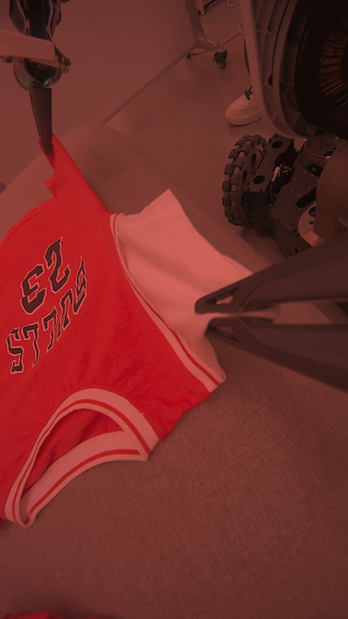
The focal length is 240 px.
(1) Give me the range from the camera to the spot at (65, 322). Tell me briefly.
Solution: Roughly 27.1 cm.
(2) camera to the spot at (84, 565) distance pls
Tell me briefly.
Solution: It's 17.3 cm away.
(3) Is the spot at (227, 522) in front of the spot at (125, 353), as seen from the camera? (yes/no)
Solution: Yes
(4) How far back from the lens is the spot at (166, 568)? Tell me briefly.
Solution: I'd estimate 15.3 cm.
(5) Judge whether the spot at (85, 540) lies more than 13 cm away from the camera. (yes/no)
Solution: Yes
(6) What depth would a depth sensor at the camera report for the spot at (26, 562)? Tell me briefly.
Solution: 19.4 cm or so.
